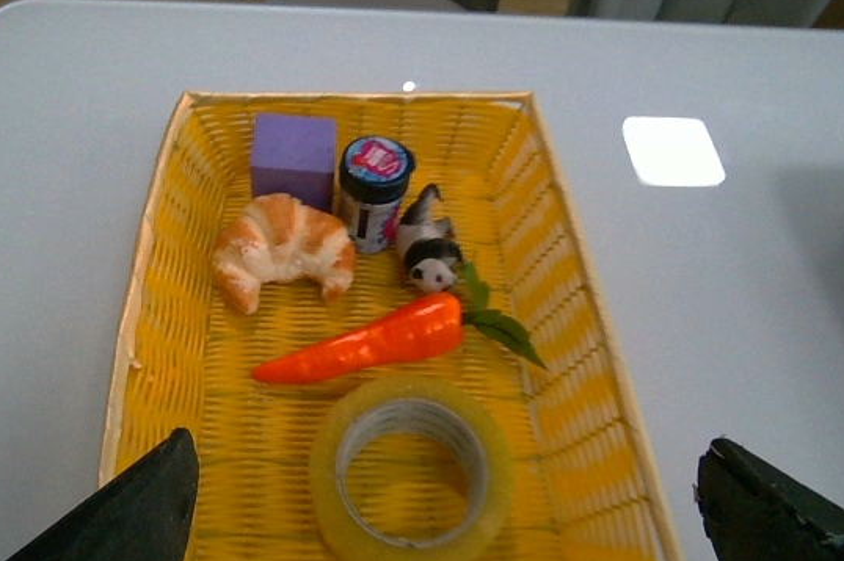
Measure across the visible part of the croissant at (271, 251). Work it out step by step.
Physical size ≈ 9.3 cm
Opposite edges: (212, 264), (349, 235)
Apparent size = sqrt((349 - 212)^2 + (264 - 235)^2) = 140 px
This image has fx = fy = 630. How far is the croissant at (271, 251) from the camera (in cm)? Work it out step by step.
Distance = focal length * physical size / apparent size = 630 * 9.3 / 140 = 41.9 cm
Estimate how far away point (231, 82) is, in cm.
59.4
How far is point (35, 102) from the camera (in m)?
0.570
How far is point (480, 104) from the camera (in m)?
0.488
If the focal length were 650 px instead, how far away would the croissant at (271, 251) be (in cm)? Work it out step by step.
Distance = focal length * physical size / apparent size = 650 * 9.3 / 140 = 43.2 cm
